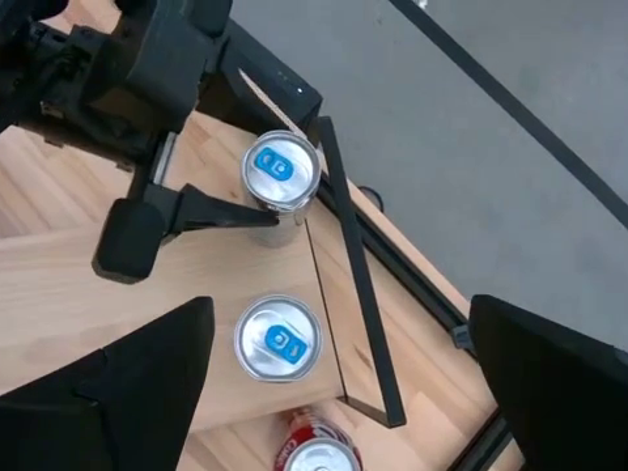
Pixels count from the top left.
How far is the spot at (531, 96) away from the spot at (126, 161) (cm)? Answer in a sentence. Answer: The real-world distance between the spot at (531, 96) and the spot at (126, 161) is approximately 169.1 centimetres.
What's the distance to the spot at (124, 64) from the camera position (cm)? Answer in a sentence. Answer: The camera sees the spot at (124, 64) at a depth of 18.9 centimetres.
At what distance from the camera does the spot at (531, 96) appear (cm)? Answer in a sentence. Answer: The camera is separated from the spot at (531, 96) by 158.6 centimetres.
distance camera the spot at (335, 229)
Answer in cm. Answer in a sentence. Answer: Along the camera's viewing axis, the spot at (335, 229) is 45.7 centimetres out.
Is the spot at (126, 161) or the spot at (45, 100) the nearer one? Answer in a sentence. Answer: Of the spot at (126, 161) and the spot at (45, 100), the shallower in depth is the spot at (45, 100).
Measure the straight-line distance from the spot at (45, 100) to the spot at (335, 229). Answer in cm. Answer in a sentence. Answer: A string stretched from the spot at (45, 100) to the spot at (335, 229) would measure 29.9 centimetres.
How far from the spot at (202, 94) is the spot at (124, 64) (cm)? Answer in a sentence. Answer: The Euclidean distance from the spot at (124, 64) to the spot at (202, 94) measures 9.7 centimetres.
